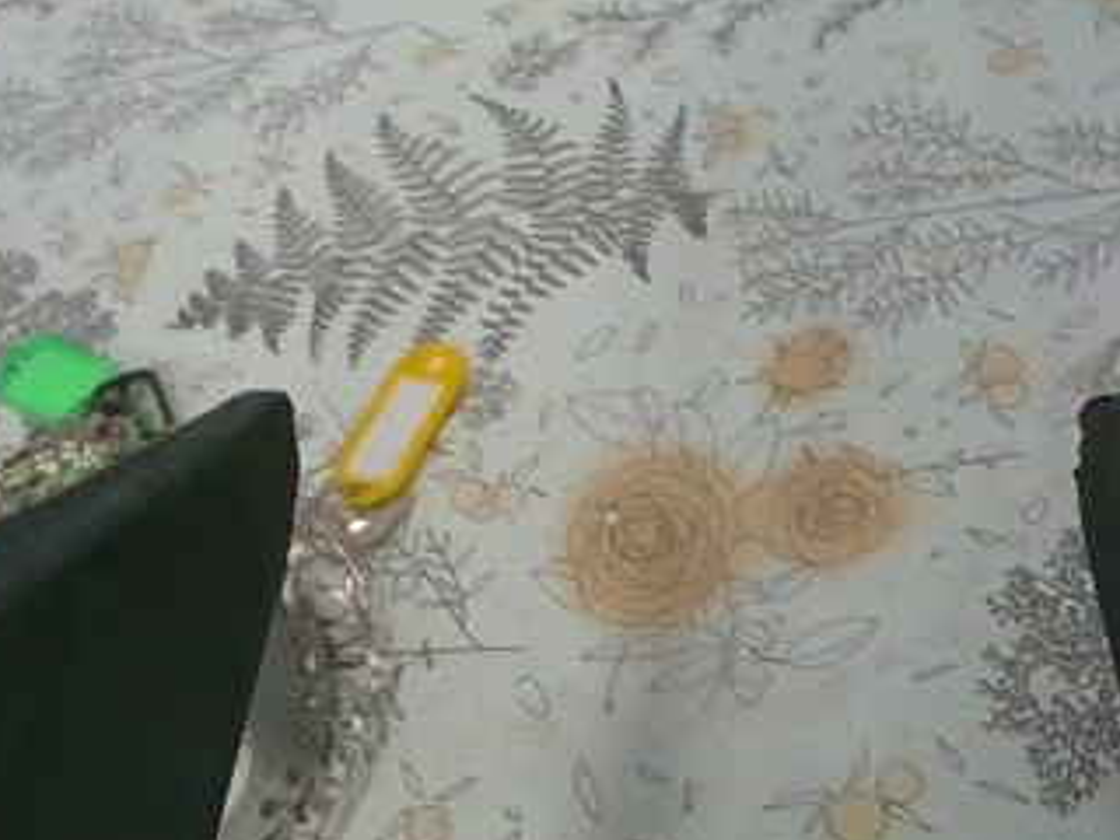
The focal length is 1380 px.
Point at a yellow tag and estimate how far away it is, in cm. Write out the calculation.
Location: (418, 393)
Opposite edges: (353, 504), (449, 345)
Size in the image = √((449 - 353)² + (504 - 345)²) = 186 px
Real size ≈ 4.7 cm
Depth = focal length · real size / size in the image = 1380 · 4.7 / 186 = 34.9 cm
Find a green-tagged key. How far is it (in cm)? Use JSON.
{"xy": [43, 376], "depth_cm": 37.8}
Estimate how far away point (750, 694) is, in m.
0.284
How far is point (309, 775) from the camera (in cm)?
29.2
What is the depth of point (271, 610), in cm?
14.1
